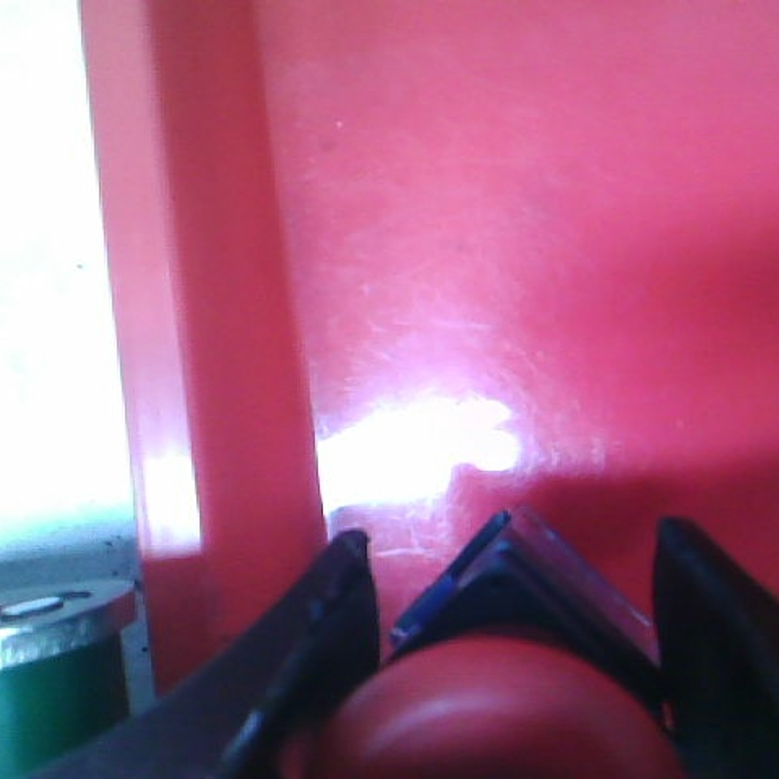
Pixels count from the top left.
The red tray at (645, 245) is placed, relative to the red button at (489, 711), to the right in this shot.
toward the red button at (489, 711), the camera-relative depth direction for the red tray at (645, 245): closer
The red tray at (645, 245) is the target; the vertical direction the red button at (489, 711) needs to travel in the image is up.
